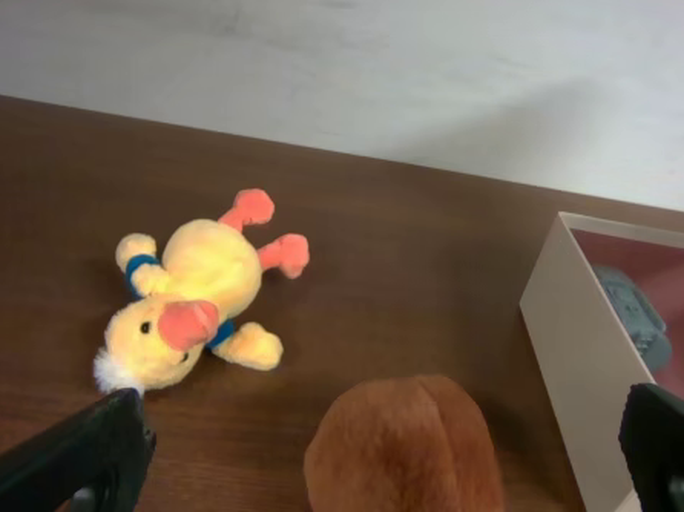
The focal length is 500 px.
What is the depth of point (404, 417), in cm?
19.7
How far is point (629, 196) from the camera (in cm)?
66.7
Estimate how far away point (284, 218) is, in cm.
46.5
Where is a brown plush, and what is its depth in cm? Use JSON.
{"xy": [401, 452], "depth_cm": 18.9}
